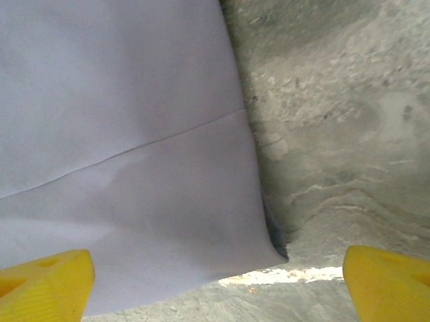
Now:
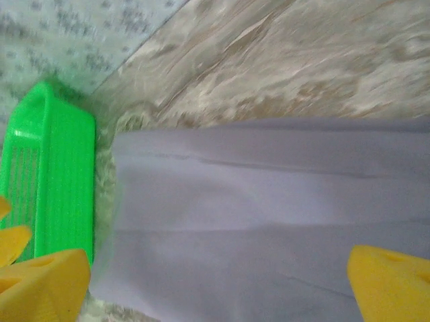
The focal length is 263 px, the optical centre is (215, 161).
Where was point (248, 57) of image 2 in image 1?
out of view
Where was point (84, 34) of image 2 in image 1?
out of view
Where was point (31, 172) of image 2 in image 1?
out of view
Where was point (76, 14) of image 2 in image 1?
out of view
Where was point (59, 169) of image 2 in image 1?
out of view
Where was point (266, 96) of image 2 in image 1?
out of view
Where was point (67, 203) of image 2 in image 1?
out of view
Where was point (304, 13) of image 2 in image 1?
out of view
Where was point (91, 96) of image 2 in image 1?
out of view
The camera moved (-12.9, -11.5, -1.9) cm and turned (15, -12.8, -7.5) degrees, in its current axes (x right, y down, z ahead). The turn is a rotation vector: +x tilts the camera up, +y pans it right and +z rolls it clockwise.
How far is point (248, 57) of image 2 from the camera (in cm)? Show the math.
Same point in image 1: out of view, so can't triangulate
Estimated depth ≈ 28.5 cm
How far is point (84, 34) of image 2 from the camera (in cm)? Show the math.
Same point in image 1: out of view, so can't triangulate
Estimated depth ≈ 39.6 cm
